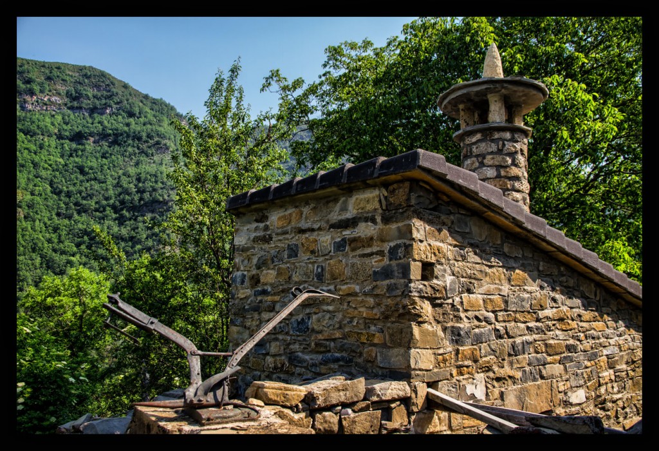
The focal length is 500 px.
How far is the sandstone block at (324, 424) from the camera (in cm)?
328.5
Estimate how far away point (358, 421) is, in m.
3.43
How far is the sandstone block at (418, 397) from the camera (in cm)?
365.2
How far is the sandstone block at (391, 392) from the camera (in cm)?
351.2
